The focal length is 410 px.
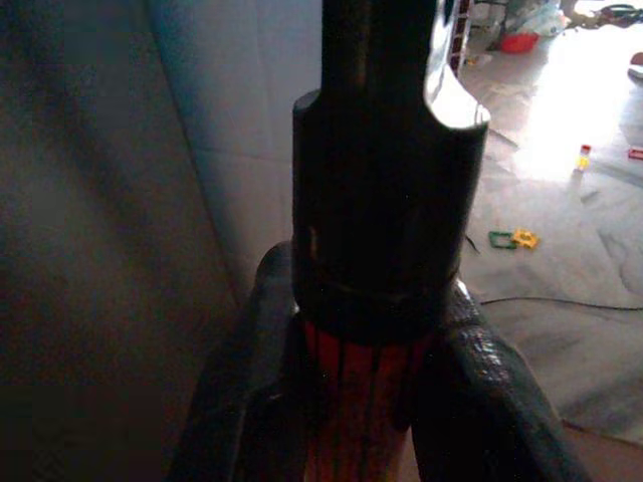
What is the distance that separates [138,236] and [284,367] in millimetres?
472

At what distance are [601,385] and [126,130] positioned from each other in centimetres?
97.0

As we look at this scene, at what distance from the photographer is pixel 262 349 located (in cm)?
6.2

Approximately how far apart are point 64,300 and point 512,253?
1.07m

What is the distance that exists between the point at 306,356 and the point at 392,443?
26 mm

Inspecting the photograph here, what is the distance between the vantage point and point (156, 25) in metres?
0.53

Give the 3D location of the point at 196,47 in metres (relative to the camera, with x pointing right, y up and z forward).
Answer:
(-0.169, 0.250, 0.534)

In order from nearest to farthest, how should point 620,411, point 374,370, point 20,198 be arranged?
1. point 374,370
2. point 20,198
3. point 620,411

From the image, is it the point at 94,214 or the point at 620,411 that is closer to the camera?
the point at 94,214

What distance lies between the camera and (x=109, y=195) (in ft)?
1.41

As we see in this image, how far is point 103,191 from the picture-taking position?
420 mm

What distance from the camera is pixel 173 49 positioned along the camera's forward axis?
0.55m

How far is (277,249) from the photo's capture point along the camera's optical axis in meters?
0.09

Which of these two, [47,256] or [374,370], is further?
[47,256]

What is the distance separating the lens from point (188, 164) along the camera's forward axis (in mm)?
546

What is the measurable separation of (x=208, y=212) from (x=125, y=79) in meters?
0.23

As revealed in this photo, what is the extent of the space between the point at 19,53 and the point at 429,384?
0.40m

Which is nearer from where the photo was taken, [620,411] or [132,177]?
[132,177]

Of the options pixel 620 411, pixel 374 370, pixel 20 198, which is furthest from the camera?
pixel 620 411

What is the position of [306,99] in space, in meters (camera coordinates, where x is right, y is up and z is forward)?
(-0.003, 0.022, 0.063)

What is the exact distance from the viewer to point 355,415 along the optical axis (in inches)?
2.80

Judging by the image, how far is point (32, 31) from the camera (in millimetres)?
325

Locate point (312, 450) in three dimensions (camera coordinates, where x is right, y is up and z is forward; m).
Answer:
(-0.003, -0.042, 0.081)
